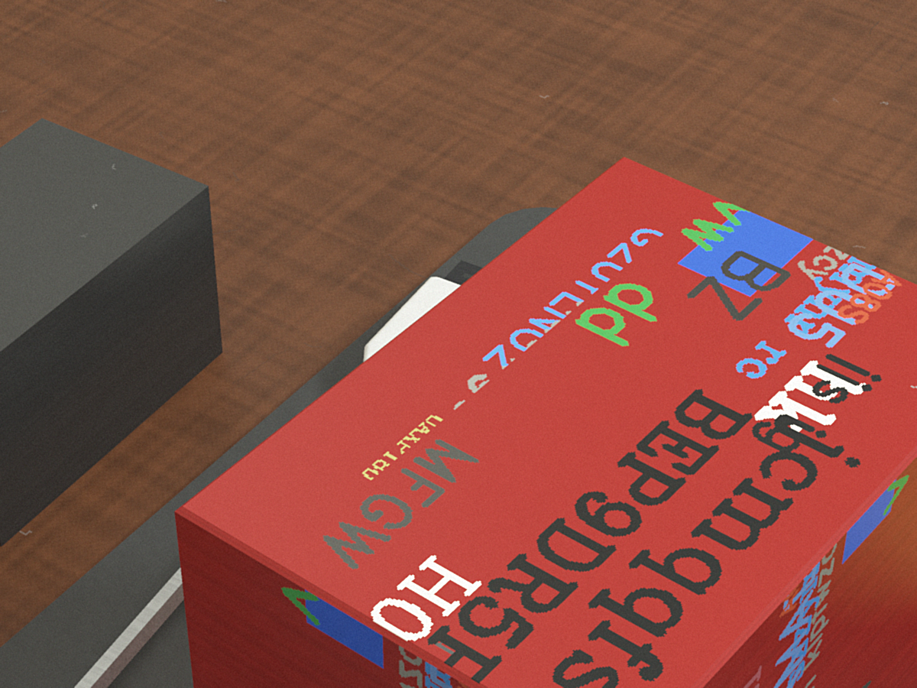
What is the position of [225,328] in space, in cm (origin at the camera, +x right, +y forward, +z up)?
(-4.8, 46.0, 0.3)

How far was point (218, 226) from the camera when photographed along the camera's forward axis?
1.595ft

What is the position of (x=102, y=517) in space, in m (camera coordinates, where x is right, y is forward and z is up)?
(-0.066, 0.417, -0.032)

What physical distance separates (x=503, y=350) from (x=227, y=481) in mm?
46

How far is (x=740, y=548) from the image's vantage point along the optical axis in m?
0.286

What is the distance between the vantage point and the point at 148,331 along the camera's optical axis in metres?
0.427

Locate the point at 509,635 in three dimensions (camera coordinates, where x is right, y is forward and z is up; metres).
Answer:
(0.006, 0.274, -0.036)

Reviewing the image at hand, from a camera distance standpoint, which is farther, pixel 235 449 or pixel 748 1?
pixel 748 1

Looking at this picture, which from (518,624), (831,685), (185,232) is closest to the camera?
(518,624)

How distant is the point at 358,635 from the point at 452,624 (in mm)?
12

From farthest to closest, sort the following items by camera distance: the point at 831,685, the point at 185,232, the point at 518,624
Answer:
the point at 185,232
the point at 831,685
the point at 518,624

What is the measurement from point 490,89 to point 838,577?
9.99 inches

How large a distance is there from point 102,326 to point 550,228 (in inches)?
4.36

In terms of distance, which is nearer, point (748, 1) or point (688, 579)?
point (688, 579)

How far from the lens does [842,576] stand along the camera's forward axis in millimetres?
295

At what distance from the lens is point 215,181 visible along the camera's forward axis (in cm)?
49.9

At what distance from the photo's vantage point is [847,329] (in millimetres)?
319

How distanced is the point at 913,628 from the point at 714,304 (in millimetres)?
58

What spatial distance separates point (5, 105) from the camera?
52.2cm

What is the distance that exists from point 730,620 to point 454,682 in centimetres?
3.5

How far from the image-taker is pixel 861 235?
19.07 inches

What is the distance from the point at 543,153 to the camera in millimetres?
508
